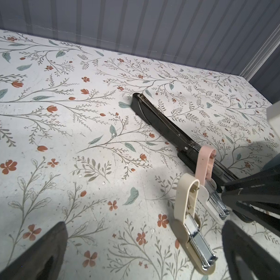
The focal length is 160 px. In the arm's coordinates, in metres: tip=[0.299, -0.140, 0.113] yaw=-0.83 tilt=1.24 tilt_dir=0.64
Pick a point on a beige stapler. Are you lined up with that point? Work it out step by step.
Beige stapler: at (189, 218)
Where the gripper would land, going straight down: (113, 260)
Gap right in the picture ≈ 0.086 m
Gap up in the picture ≈ 0.041 m
Picture right, in the arm's axes = (cos(yaw), sin(yaw)) = (cos(-0.83), sin(-0.83)) = (0.675, -0.738)
Picture up, in the arm's axes = (-sin(yaw), cos(yaw)) = (0.738, 0.675)
Move = gap right · picture right + gap up · picture up = 0.086 · (0.675, -0.738) + 0.041 · (0.738, 0.675) = (0.088, -0.036) m
New position = tip + move = (0.299, -0.140) + (0.088, -0.036) = (0.387, -0.176) m
Distance to move = √(0.088² + (-0.036)²) = 0.095 m
Lined up (within 0.02 m)? 0.095 ≥ 0.02, so no
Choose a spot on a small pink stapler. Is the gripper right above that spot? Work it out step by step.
Small pink stapler: at (207, 164)
Where the gripper would land, going straight down: (113, 260)
Gap right in the picture ≈ 0.105 m
Gap up in the picture ≈ 0.096 m
Picture right, in the arm's axes = (cos(yaw), sin(yaw)) = (cos(-0.83), sin(-0.83)) = (0.675, -0.738)
Picture up, in the arm's axes = (-sin(yaw), cos(yaw)) = (0.738, 0.675)
Move = gap right · picture right + gap up · picture up = 0.105 · (0.675, -0.738) + 0.096 · (0.738, 0.675) = (0.142, -0.013) m
New position = tip + move = (0.299, -0.140) + (0.142, -0.013) = (0.441, -0.153) m
Distance to move = √(0.142² + (-0.013)²) = 0.143 m
Lined up (within 0.02 m)? 0.143 ≥ 0.02, so no
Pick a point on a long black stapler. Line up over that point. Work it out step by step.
Long black stapler: at (162, 124)
Where the gripper would land, going straight down: (113, 260)
Gap right in the picture ≈ 0.060 m
Gap up in the picture ≈ 0.190 m
Picture right, in the arm's axes = (cos(yaw), sin(yaw)) = (cos(-0.83), sin(-0.83)) = (0.675, -0.738)
Picture up, in the arm's axes = (-sin(yaw), cos(yaw)) = (0.738, 0.675)
Move = gap right · picture right + gap up · picture up = 0.060 · (0.675, -0.738) + 0.190 · (0.738, 0.675) = (0.181, 0.084) m
New position = tip + move = (0.299, -0.140) + (0.181, 0.084) = (0.480, -0.056) m
Distance to move = √(0.181² + 0.084²) = 0.200 m
Lined up before the move (within 0.02 m)? 0.200 ≥ 0.02, so no
